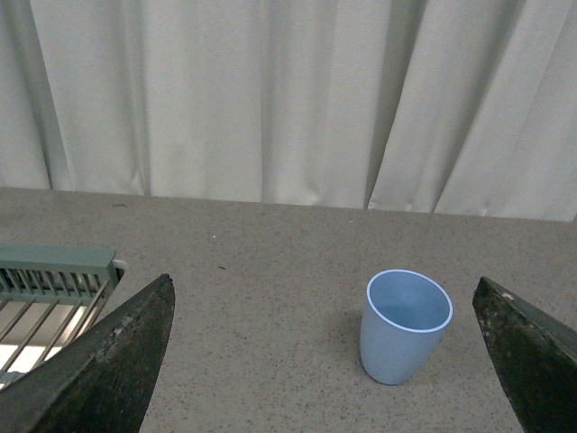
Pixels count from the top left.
**Question:** From this photo, how wide is the blue cup seen at (407, 313)? Answer in a sentence.
**Answer:** I'd estimate 7.3 centimetres.

**Question:** What is the real-world size of the blue cup seen at (407, 313) at its longest? Tell me briefly.
**Answer:** Probably 11.5 centimetres.

